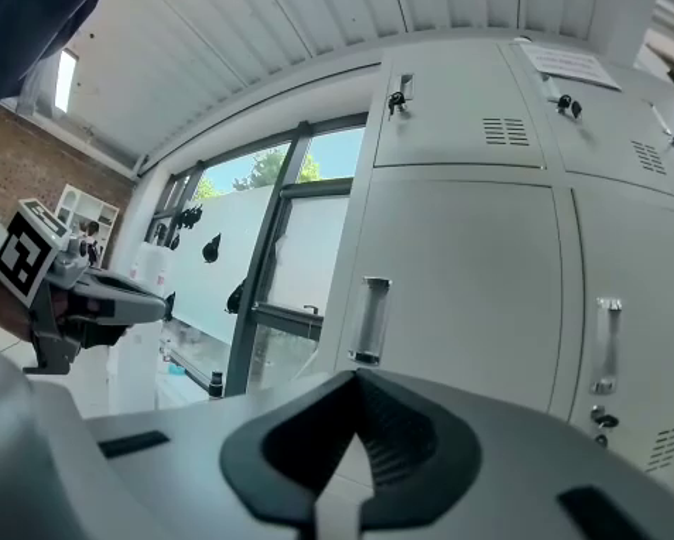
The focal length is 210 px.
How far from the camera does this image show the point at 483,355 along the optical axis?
0.622 feet

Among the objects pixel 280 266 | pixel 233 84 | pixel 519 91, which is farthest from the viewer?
pixel 233 84

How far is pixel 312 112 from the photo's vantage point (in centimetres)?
145.2

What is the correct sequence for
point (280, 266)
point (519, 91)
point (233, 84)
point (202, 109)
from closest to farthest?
point (519, 91)
point (280, 266)
point (233, 84)
point (202, 109)

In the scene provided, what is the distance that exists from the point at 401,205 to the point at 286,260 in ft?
3.730

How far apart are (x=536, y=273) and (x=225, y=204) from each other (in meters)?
2.163

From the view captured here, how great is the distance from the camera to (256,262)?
131.9 cm

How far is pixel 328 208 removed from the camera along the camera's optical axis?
4.241 feet

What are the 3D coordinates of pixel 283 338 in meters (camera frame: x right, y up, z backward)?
(-0.334, -0.421, -1.277)

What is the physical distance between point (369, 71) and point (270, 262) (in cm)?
140.1

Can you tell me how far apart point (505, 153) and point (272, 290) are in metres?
1.310

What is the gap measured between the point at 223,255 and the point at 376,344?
1.703 meters

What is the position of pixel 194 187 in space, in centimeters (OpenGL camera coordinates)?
(-178.3, 100.6, -231.3)

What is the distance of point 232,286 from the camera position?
1498 mm

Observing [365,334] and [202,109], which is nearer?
[365,334]

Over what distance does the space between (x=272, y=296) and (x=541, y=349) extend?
4.308 ft

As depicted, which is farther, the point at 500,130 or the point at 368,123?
the point at 368,123

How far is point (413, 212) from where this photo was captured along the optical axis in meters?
0.266

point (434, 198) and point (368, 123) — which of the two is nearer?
point (434, 198)

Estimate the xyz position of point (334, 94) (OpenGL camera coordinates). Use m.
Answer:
(-0.042, 1.240, -1.250)

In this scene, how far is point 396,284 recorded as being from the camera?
0.252 metres

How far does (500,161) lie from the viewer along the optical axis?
0.743 ft

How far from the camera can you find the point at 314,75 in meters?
1.208
